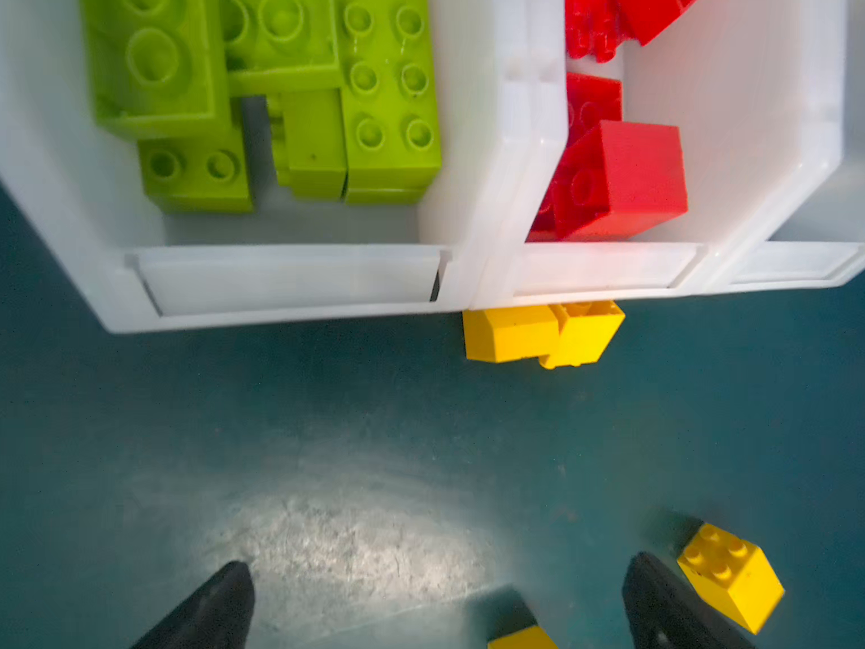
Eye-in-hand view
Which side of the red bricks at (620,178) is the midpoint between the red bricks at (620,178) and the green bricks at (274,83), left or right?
left
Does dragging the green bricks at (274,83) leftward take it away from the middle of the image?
yes
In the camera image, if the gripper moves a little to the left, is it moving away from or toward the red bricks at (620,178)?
away from
